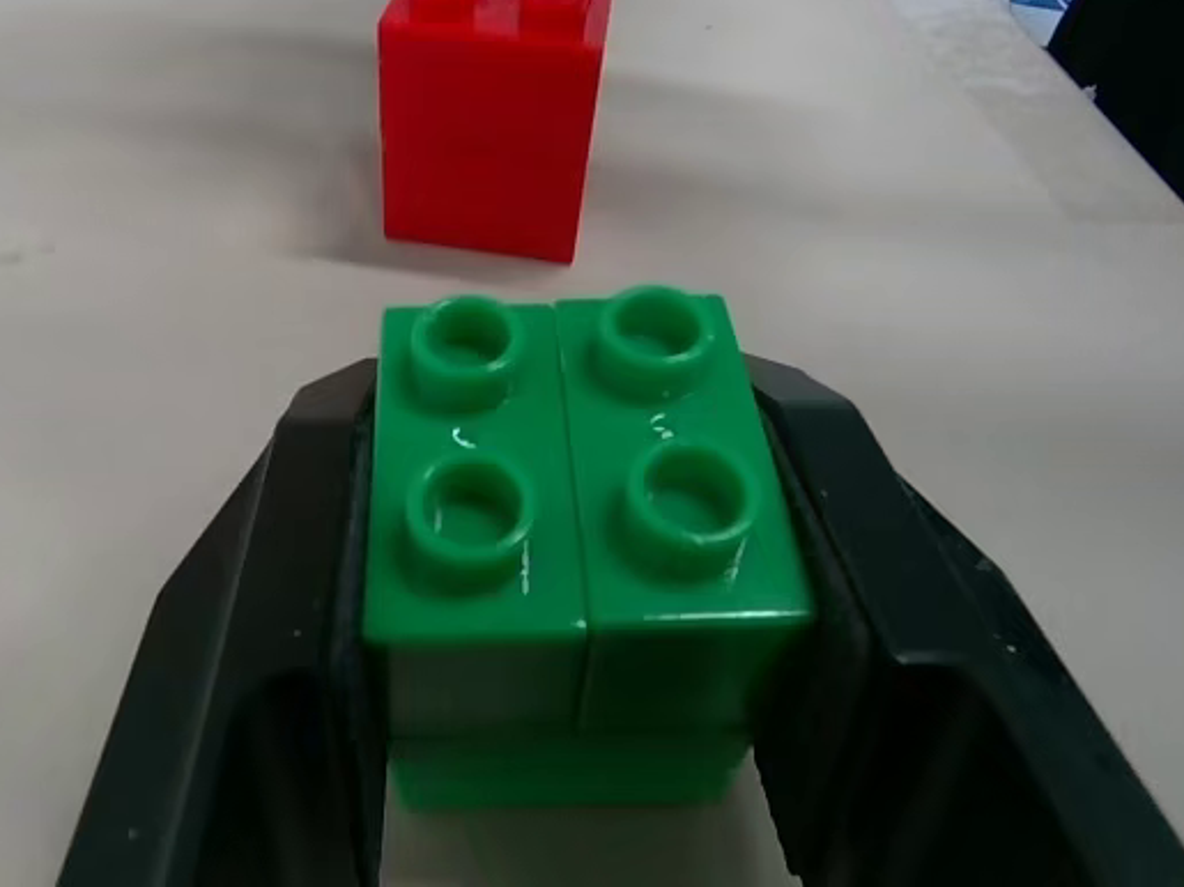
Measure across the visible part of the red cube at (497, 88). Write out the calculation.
Real span ≈ 2.9 cm
Edges: (380, 72), (594, 102)
Apparent span = √((594 − 380)² + (102 − 72)²) = 216 px
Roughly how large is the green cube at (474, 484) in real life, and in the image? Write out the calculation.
Real span ≈ 3.5 cm
Edges: (474, 297), (474, 734)
Apparent span = 734 − 297 = 437 px
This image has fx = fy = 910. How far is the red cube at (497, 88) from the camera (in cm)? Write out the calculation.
Depth = focal length × real span ÷ apparent span = 910 × 2.9 ÷ 216 = 12.2 cm
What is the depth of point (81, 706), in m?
0.09
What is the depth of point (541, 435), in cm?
7.3
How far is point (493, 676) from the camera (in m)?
0.07
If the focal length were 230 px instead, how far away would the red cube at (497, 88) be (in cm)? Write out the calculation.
Depth = focal length × real span ÷ apparent span = 230 × 2.9 ÷ 216 = 3.1 cm
